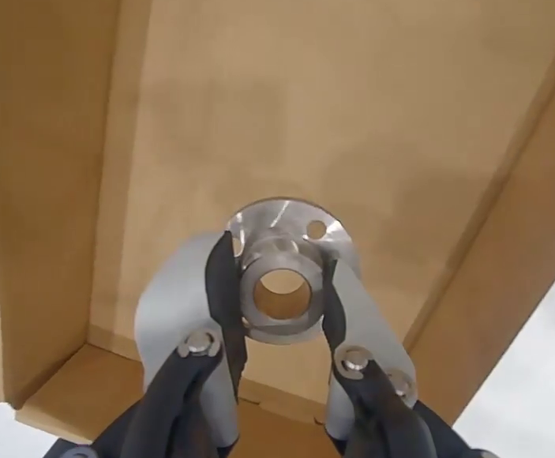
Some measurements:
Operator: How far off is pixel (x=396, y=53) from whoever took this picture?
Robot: About 6.8 inches
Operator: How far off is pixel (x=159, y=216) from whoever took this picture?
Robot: About 7.9 inches
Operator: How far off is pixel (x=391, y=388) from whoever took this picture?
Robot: About 3.3 inches
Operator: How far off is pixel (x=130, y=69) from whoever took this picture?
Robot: About 7.0 inches
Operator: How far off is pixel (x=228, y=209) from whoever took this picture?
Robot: About 7.8 inches
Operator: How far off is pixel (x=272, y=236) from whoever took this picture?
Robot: About 5.2 inches
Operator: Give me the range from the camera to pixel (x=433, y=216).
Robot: About 7.6 inches
